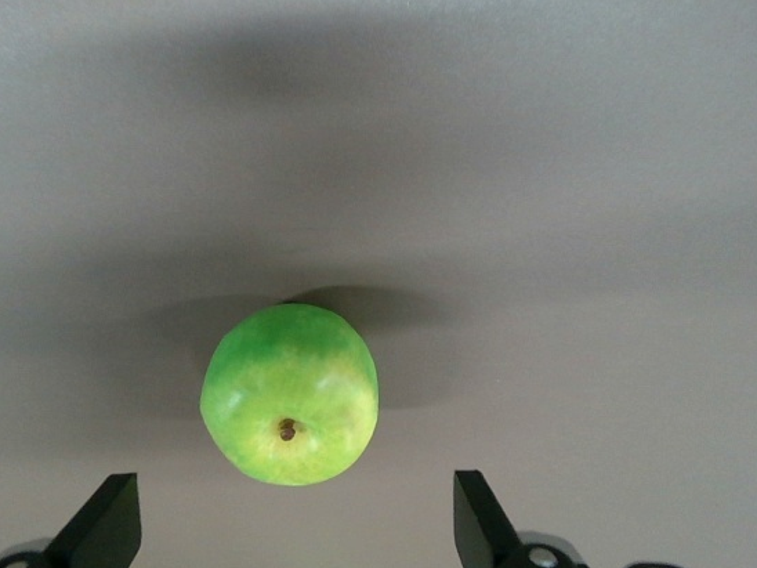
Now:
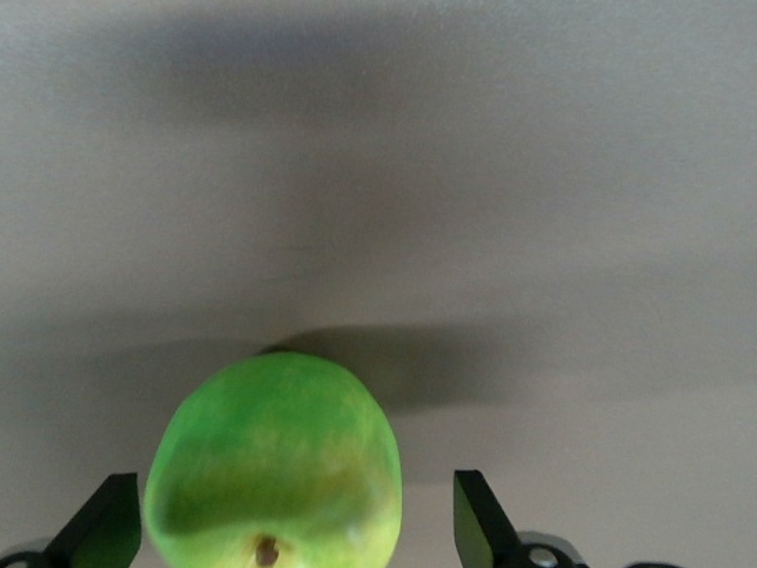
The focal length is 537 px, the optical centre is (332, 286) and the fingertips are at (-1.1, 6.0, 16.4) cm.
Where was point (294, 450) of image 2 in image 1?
[309, 359]
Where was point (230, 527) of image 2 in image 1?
[263, 410]
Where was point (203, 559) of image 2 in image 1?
[244, 433]
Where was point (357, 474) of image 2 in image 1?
[348, 378]
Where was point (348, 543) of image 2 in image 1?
[342, 423]
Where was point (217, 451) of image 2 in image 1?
[257, 360]
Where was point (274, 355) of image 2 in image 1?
[290, 305]
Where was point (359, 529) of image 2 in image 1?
[350, 415]
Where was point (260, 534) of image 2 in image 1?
[283, 416]
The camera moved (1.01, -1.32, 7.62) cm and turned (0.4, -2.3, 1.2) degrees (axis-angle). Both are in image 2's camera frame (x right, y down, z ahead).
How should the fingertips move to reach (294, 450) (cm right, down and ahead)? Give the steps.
Match in image 1: (309, 359)
Lens distortion: small
With the camera's turn undone = (309, 359) rotated by (-0.4, 2.3, -1.2) degrees = (332, 363)
Shift in y = 363 − 450 = -87 px
Pixels from centre = 363 − 286 = 77 px
Depth = (focal length × move down − pixels from centre × move ahead) / shift = (537 × (-1.32) − 77 × 7.62) / (-87) = (-708.84 − 586.74) / (-87) = -1295.58 / (-87) = 14.9 cm
Right of the camera = (x − centre x) × depth / focal length = (294 − 332) × 14.9 / 537 = -1.1 cm
Down from the camera = (y − centre y) × depth / focal length = (450 − 286) × 14.9 / 537 = 4.6 cm
From the fingertips = (right, down, depth) − fingertips = (-1.1, 4.6, 14.9) − (-1.1, 6.0, 16.4) = (0.0, -1.4, -1.5) cm
Would closing now pinch that exact spot? maybe
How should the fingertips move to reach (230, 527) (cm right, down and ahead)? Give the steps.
Match in image 1: (263, 410)
Lens distortion: small
With the camera's turn undone = (263, 410) rotated by (-0.4, 2.3, -1.2) degrees = (287, 415)
Shift in y = 415 − 527 = -112 px
Pixels from centre = 415 − 286 = 129 px
Depth = (focal length × move down − pixels from centre × move ahead) / shift = (537 × (-1.32) − 129 × 7.62) / (-112) = (-708.84 − 982.98) / (-112) = -1691.82 / (-112) = 15.1 cm
Right of the camera = (x − centre x) × depth / focal length = (230 − 332) × 15.1 / 537 = -2.9 cm
Down from the camera = (y − centre y) × depth / focal length = (527 − 286) × 15.1 / 537 = 6.8 cm
From the fingertips = (right, down, depth) − fingertips = (-2.9, 6.8, 15.1) − (-1.1, 6.0, 16.4) = (-1.8, 0.8, -1.3) cm
Would closing now pinch that exact spot? yes
